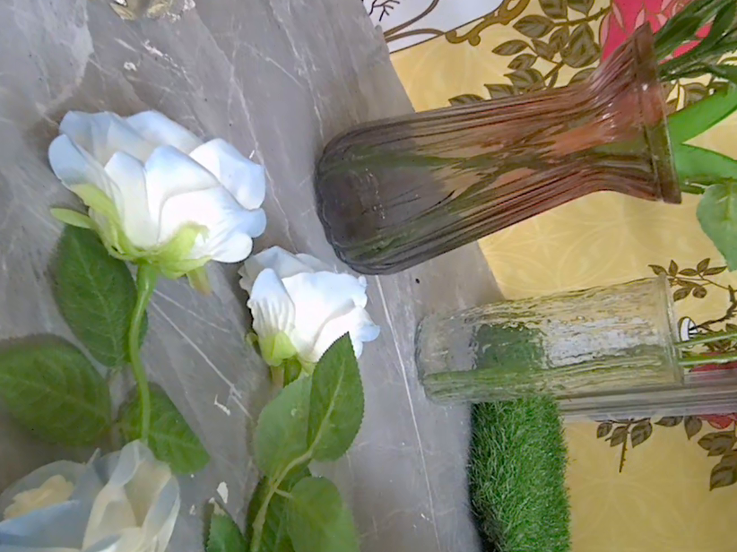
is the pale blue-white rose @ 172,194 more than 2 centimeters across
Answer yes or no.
Yes
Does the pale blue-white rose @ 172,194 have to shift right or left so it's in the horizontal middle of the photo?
right
